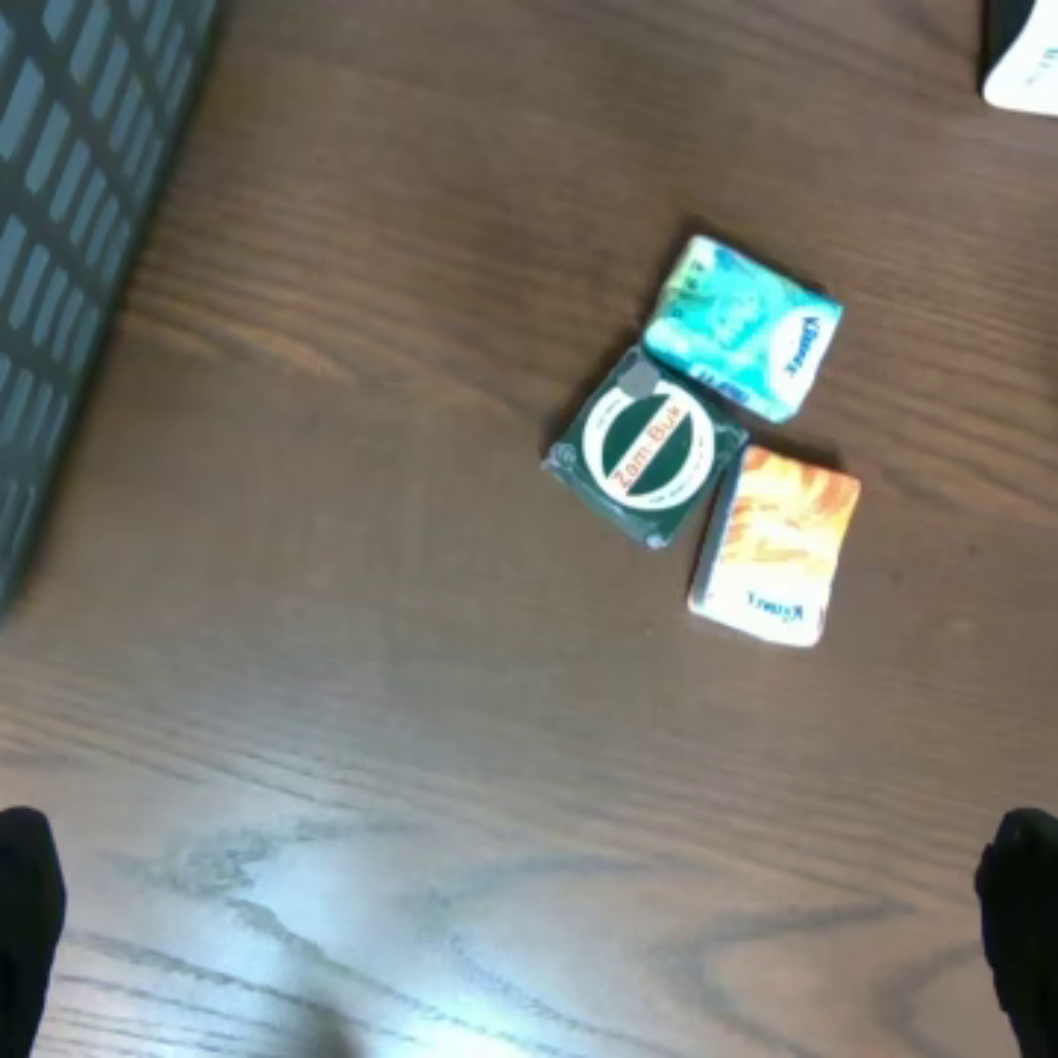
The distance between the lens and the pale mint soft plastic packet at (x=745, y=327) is 401 mm.
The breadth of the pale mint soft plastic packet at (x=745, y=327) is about 72 mm.
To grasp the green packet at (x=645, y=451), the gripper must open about 63 mm.
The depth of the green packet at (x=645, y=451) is 401 mm.
